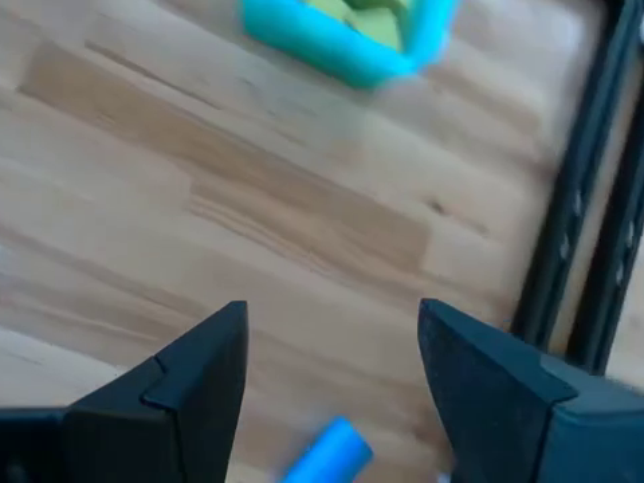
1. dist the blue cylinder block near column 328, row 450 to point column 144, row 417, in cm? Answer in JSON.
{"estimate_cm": 24.9}
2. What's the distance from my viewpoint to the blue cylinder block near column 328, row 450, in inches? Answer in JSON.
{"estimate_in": 10.7}
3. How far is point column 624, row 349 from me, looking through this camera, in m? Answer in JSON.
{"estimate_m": 0.363}
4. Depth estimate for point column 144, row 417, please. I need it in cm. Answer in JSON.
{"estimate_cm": 5.0}
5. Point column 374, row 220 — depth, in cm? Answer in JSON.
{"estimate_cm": 31.3}
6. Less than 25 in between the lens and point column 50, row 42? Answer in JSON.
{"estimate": true}
